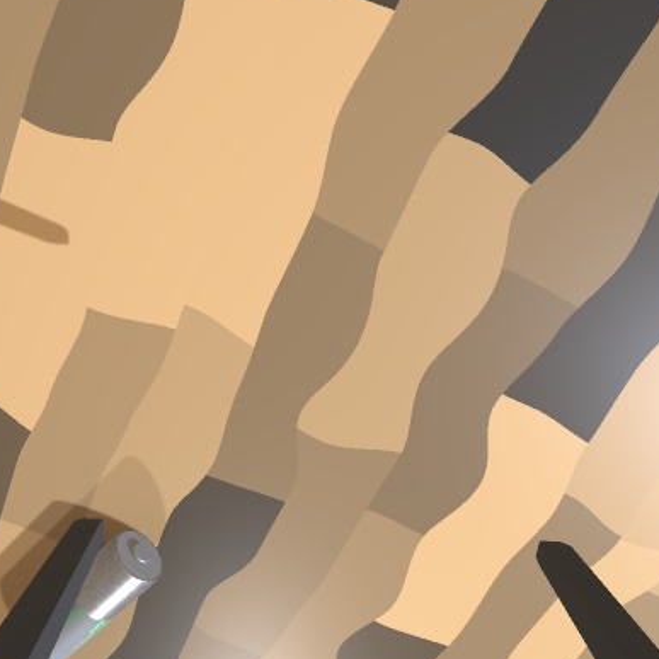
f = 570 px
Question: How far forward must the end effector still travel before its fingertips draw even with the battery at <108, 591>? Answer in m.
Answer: About 0.059m

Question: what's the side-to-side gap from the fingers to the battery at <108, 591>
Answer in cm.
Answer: 6.5cm left

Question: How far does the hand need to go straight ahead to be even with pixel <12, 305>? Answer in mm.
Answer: About 81mm

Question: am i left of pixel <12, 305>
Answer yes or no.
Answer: No

